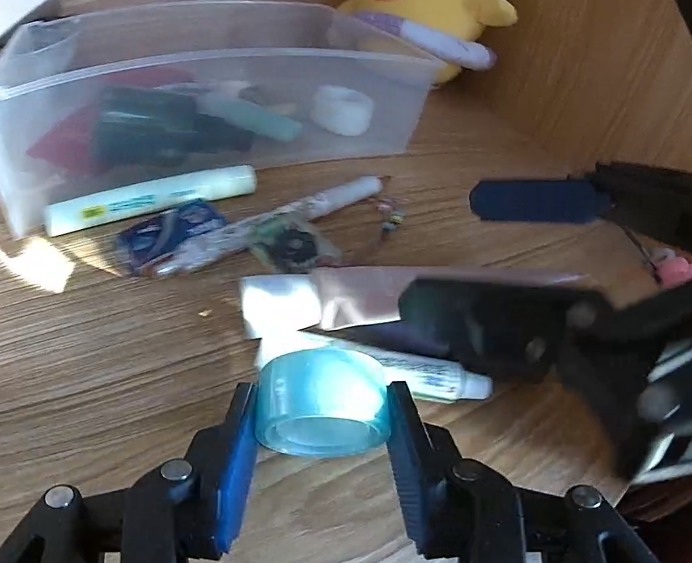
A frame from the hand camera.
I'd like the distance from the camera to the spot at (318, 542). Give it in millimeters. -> 104
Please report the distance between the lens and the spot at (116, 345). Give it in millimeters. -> 131
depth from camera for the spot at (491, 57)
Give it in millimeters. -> 332
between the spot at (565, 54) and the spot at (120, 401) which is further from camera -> spot at (565, 54)
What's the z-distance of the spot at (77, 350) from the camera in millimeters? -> 125
